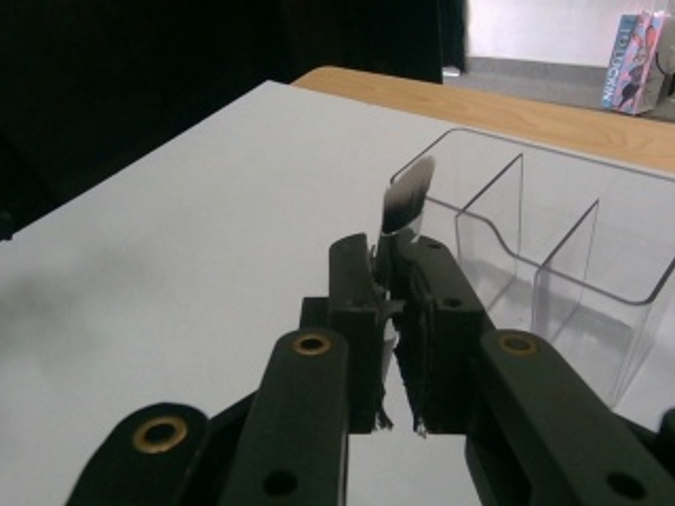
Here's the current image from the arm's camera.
[request] Pick the nearer of the surface at (x=188, y=51) and the surface at (x=420, y=372).
[reply] surface at (x=420, y=372)
[request] Guess how far the surface at (x=330, y=342) is from the lens. Measure in cm. Digits only.
[reply] 7.4
[request] how far is it the surface at (x=5, y=184) to the brush @ (x=408, y=199)
Measure in cm. Digits only.
[reply] 132.8
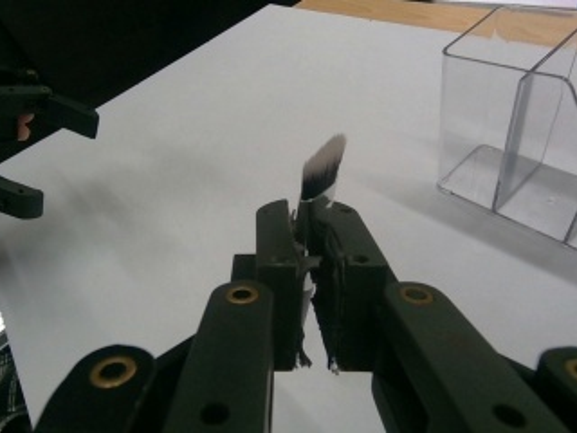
[request] Pick the nearer of the surface at (x=210, y=143) and the surface at (x=574, y=74).
[reply] surface at (x=574, y=74)
[request] Guess how far the surface at (x=15, y=56) is from the lens. Measure in cm. Digits only.
[reply] 100.4
[request] how far is it the surface at (x=15, y=56) to the surface at (x=210, y=143)
Measure in cm. Digits only.
[reply] 96.7
